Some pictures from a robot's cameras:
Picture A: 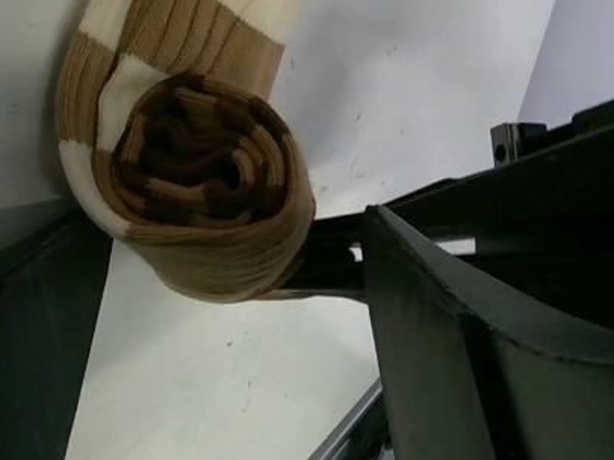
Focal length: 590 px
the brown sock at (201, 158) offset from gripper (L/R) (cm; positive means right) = -0.7
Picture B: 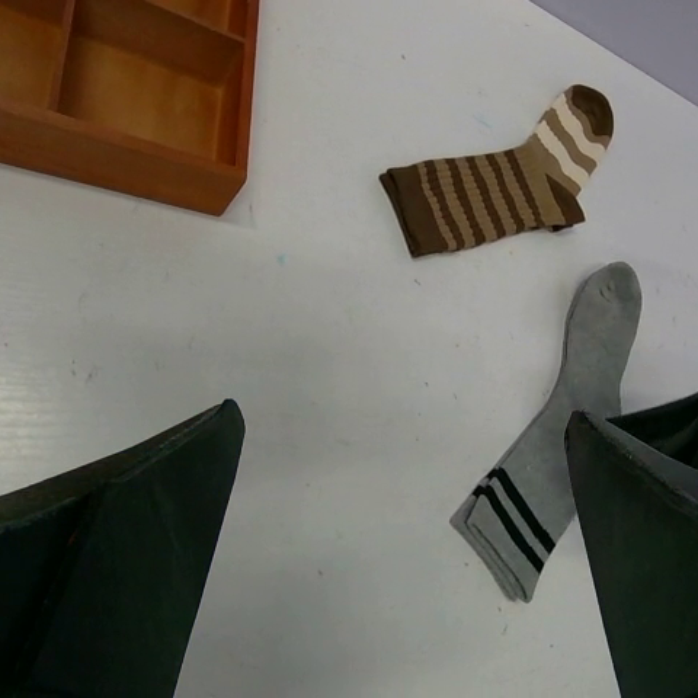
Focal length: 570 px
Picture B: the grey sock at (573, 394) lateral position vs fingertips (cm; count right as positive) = 13.0
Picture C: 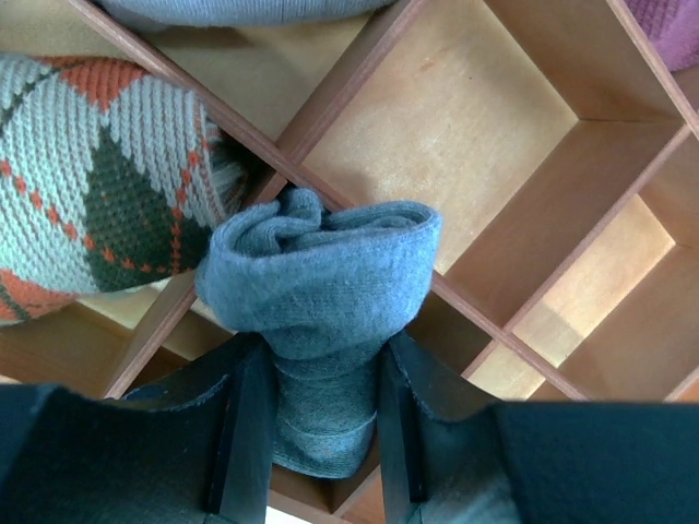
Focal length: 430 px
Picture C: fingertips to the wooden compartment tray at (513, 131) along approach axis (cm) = 5.4
